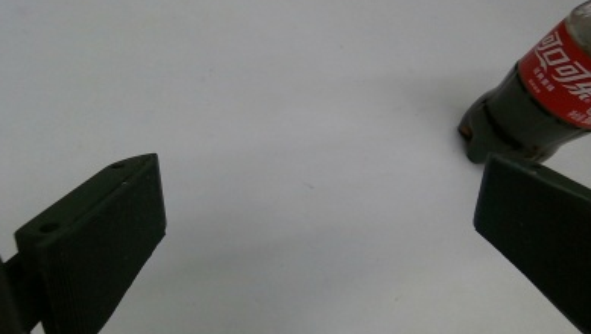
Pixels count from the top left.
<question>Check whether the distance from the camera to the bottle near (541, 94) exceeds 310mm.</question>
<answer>No</answer>
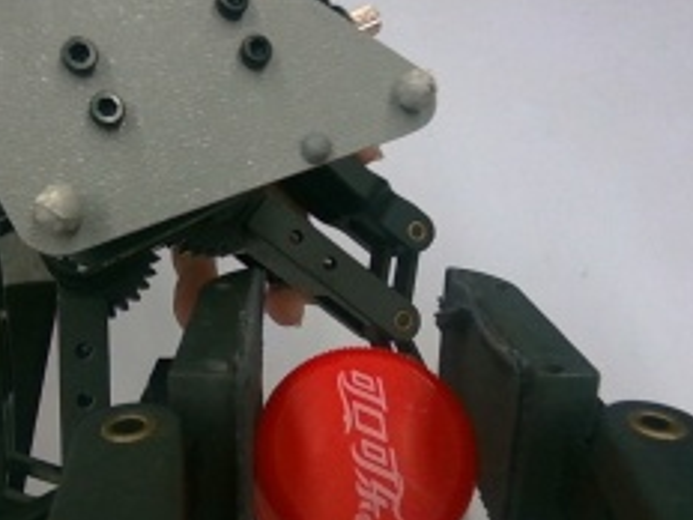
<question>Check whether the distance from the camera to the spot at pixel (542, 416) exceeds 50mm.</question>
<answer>Yes</answer>
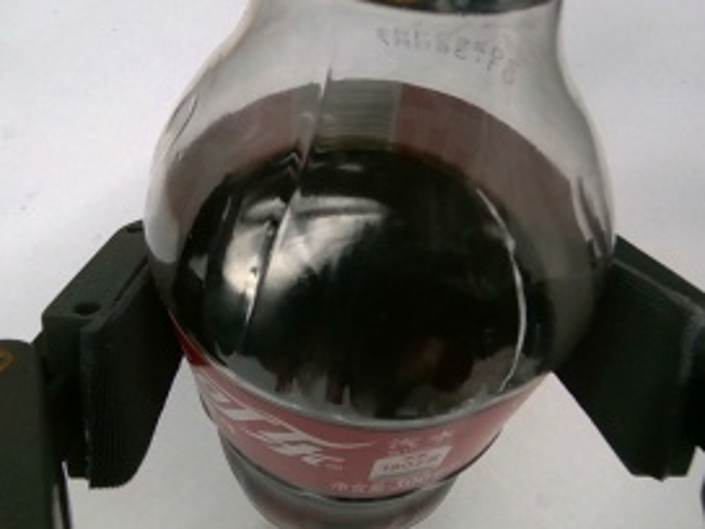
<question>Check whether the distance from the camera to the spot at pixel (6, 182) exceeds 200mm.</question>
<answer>Yes</answer>
